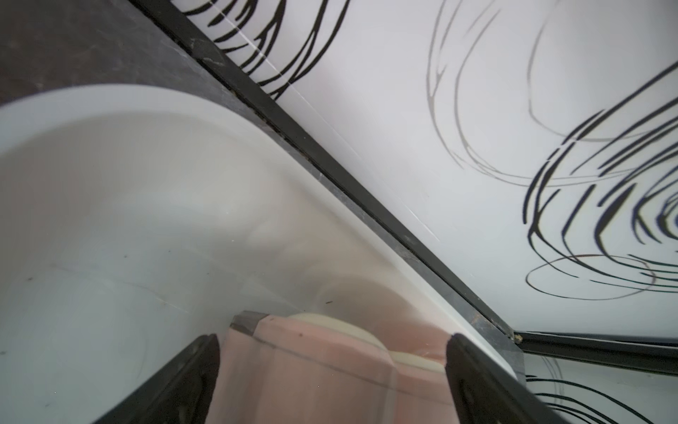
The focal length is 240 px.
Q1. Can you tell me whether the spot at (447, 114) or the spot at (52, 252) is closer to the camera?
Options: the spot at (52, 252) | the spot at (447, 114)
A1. the spot at (52, 252)

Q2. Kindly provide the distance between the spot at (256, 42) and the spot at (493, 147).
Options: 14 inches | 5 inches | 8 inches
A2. 8 inches

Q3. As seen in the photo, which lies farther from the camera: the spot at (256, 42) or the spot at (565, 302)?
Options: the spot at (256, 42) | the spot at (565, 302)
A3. the spot at (565, 302)

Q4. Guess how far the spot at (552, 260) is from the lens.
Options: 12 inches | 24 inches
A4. 12 inches

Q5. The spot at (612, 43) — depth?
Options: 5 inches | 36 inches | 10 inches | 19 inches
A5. 5 inches

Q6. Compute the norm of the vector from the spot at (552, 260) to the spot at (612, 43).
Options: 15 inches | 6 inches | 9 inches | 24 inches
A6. 9 inches

